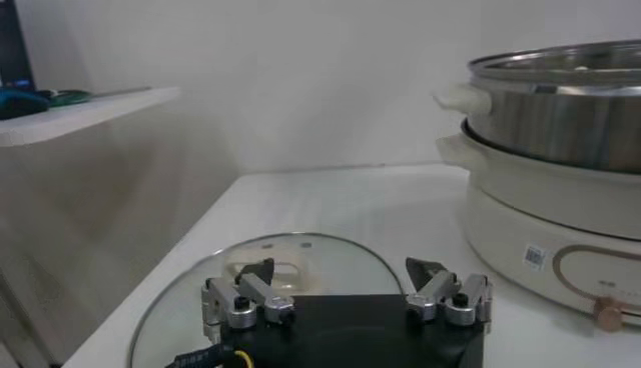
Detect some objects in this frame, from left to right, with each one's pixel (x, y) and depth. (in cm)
1. black computer mouse: [14, 103], 40.9 cm
2. white shelf: [59, 121], 35.6 cm
3. glass pot lid: [305, 263], 33.9 cm
4. white electric cooker: [571, 236], 27.9 cm
5. stainless steel steamer pot: [576, 105], 24.3 cm
6. glass pot lid: [616, 63], 41.8 cm

